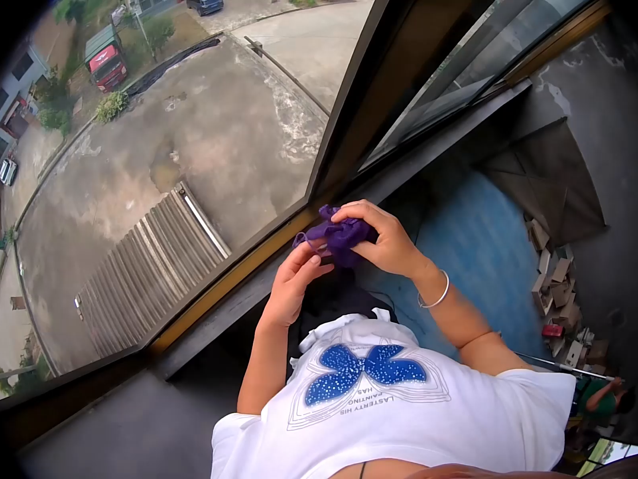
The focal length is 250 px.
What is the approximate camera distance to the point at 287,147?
17.669 feet

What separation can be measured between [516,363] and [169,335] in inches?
30.95

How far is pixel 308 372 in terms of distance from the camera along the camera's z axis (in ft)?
0.973

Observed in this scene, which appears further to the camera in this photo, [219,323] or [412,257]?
[219,323]

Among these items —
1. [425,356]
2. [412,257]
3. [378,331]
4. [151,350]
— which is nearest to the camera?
[425,356]

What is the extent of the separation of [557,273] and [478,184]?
147.5 cm

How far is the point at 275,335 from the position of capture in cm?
33.5

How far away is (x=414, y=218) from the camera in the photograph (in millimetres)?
1555

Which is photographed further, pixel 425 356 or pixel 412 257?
pixel 412 257

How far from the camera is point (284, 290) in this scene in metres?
0.334

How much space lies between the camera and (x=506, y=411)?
13.7 cm

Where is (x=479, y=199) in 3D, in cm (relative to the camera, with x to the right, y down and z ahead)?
(134.3, -36.0, 174.2)

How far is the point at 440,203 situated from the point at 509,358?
1558mm

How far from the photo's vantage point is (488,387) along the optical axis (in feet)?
0.581

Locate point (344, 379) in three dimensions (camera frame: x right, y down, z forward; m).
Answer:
(0.030, 0.167, 0.261)

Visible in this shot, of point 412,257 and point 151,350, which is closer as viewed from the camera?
point 412,257

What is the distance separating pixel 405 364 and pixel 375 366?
0.038 m

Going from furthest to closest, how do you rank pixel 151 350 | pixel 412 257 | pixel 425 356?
pixel 151 350 > pixel 412 257 > pixel 425 356

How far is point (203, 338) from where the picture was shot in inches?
24.32

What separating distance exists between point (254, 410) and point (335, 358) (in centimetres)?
17.1

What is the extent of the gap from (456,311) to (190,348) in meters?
0.685

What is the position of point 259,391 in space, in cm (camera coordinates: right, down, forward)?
(-9.7, 23.5, 32.5)

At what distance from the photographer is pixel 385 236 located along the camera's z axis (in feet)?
1.027
